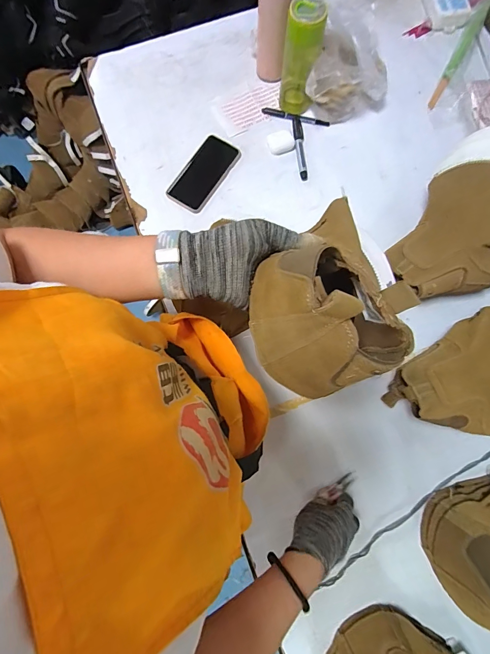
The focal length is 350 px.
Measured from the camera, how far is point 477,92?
764 mm

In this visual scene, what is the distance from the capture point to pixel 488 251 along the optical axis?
22.41 inches

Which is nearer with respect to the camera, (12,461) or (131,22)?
(12,461)

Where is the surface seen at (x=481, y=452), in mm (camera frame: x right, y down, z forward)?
(404, 215, 605)

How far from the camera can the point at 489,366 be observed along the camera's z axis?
1.691ft

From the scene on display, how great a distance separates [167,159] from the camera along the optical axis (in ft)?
2.416

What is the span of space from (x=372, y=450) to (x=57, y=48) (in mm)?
1742

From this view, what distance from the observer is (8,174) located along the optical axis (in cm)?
151.7

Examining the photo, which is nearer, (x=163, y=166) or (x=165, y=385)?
(x=165, y=385)

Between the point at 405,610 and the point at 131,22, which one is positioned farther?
the point at 131,22

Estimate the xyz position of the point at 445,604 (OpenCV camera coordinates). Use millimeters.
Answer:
(318, 441, 563)

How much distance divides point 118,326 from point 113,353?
32mm

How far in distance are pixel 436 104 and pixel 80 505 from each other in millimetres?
954

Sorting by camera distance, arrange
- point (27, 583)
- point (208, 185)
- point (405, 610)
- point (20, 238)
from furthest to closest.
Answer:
point (208, 185), point (405, 610), point (20, 238), point (27, 583)

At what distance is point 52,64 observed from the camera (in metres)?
1.399

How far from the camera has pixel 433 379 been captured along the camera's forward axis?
1.726 feet

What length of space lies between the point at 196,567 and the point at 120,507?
78 mm

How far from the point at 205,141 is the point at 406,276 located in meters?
0.484

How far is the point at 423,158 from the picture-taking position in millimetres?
734

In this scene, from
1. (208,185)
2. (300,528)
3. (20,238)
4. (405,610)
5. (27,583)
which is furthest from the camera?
(208,185)

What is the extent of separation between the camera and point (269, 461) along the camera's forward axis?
63.1 cm

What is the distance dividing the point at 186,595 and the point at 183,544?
31 mm

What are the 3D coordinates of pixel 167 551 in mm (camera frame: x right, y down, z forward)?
(-47, 137, 217)
